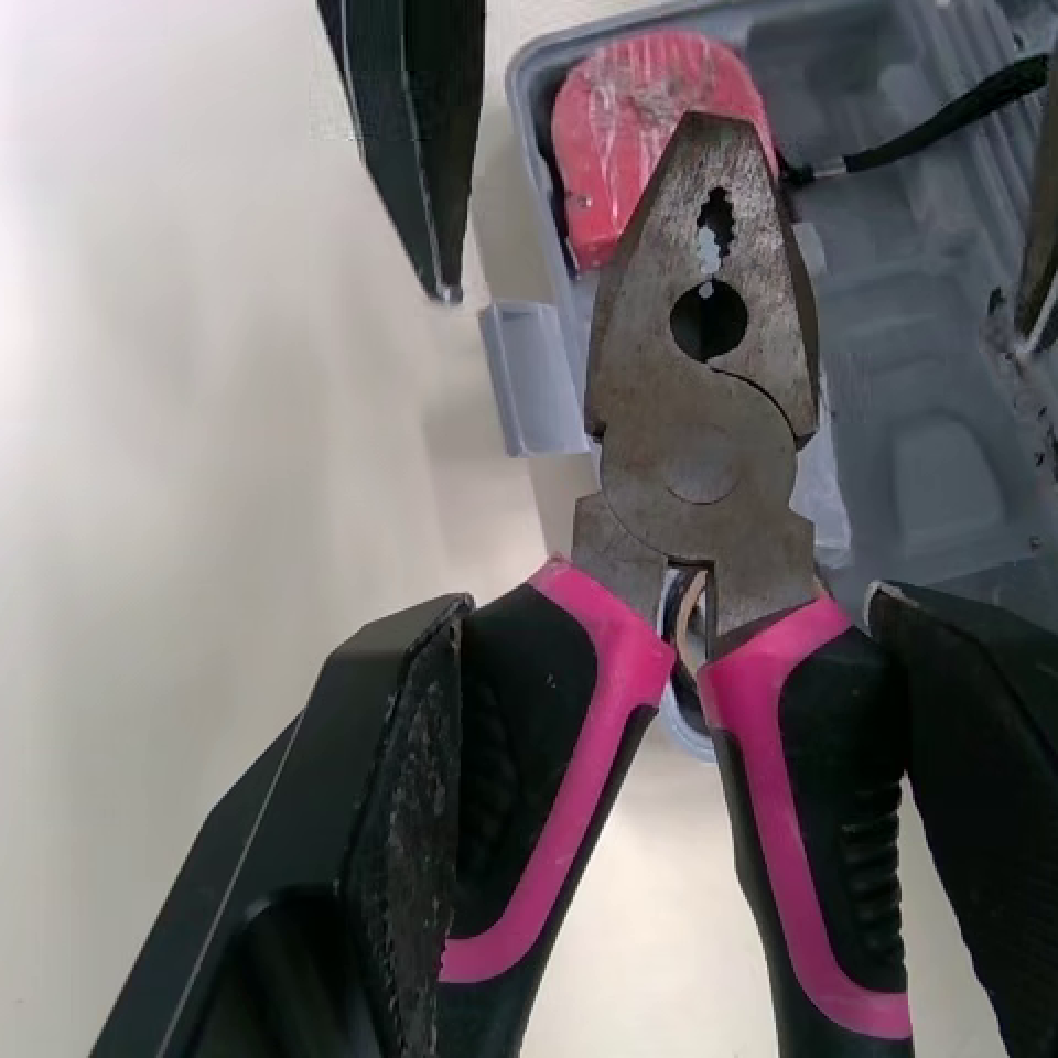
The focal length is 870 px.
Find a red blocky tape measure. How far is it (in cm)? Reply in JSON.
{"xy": [622, 100], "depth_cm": 22.8}
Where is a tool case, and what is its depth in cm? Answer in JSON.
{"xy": [935, 486], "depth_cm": 21.0}
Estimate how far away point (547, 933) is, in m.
0.086
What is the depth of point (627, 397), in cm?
10.1
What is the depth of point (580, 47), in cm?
24.0
